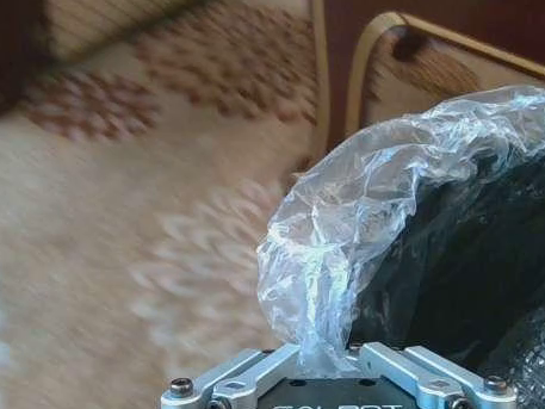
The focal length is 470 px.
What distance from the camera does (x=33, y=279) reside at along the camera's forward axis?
22.55 inches

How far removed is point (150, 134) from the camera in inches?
32.39

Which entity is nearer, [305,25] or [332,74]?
[332,74]

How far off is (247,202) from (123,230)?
0.621 ft

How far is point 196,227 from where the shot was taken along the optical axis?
26.83 inches

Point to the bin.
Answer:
(534, 273)

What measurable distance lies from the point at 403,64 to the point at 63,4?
821 mm

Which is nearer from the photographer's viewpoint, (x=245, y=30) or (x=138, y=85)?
(x=138, y=85)

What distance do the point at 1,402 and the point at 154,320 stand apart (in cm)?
16.8

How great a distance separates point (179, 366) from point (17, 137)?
1.529 feet

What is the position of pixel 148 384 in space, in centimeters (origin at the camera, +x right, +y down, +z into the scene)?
(-13.2, 19.3, 50.3)

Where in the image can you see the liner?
[320,338]

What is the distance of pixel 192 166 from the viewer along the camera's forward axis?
2.554ft

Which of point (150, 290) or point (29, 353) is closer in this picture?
point (29, 353)

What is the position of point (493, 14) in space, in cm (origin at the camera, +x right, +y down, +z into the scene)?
(22.8, -19.5, 48.3)

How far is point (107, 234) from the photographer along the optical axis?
644mm

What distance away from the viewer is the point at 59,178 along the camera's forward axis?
0.706m

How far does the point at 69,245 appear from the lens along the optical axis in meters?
0.621

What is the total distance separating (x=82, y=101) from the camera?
0.855 m
